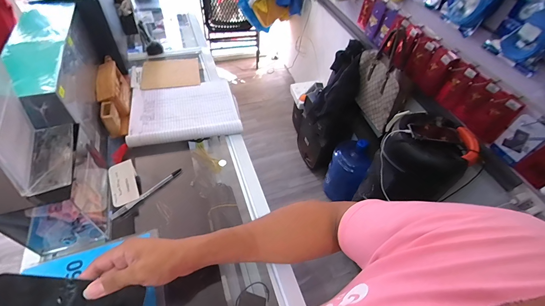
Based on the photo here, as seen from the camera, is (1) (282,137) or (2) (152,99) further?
(1) (282,137)

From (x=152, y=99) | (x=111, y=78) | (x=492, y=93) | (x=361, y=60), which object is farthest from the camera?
(x=361, y=60)

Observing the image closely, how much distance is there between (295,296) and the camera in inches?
16.44

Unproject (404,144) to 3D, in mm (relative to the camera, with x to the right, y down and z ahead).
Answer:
(444, -27, 898)

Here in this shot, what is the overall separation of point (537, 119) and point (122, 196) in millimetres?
1080

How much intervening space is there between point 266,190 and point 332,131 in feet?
1.920

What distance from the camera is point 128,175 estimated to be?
20.51 inches

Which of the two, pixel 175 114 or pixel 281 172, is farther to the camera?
pixel 281 172

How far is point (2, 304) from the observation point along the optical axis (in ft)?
0.975

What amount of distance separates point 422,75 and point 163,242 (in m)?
1.066

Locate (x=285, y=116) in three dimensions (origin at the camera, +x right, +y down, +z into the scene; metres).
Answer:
(0.108, -0.302, 2.236)

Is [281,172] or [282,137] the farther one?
[282,137]

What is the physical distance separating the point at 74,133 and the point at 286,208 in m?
0.361

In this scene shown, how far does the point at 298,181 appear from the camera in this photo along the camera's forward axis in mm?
1794

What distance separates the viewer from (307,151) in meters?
1.802

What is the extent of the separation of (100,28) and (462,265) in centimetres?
79.4

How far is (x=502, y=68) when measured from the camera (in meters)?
0.805

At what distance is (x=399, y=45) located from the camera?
1.046 m

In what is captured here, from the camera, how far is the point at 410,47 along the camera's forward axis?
41.60 inches

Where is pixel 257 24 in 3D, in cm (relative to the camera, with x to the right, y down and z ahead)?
(-11.4, -100.3, 207.7)

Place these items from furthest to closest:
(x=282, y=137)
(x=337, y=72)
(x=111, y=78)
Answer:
1. (x=282, y=137)
2. (x=337, y=72)
3. (x=111, y=78)

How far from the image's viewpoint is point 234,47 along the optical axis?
2.372m

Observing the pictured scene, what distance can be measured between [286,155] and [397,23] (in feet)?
3.608
